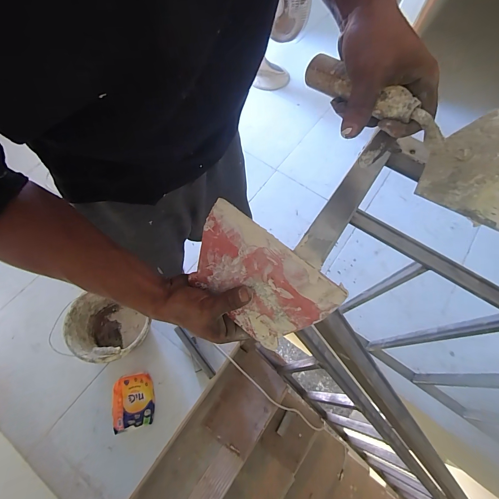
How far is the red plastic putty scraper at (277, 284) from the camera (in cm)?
33.5
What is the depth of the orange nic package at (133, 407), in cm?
101.4
